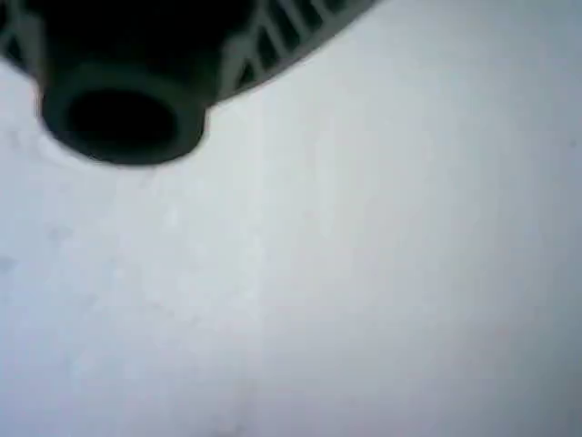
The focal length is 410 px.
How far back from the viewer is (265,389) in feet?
0.846

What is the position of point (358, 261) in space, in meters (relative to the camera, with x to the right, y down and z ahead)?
(0.032, 0.024, 0.230)

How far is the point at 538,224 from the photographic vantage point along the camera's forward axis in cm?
22.1

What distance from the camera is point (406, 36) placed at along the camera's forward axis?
195 millimetres

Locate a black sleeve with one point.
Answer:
(123, 114)

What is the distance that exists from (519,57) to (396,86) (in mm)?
59

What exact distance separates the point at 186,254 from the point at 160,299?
3.3 centimetres

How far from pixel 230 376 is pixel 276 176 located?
130 millimetres

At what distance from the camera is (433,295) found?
0.773ft

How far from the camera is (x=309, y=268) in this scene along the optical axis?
23.2cm

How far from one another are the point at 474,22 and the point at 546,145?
71mm

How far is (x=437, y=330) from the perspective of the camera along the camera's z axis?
24.2 centimetres

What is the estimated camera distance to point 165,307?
0.241 metres

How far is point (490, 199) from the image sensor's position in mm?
218

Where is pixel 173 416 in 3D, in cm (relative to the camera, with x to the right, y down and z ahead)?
(-8.3, 12.7, 26.6)
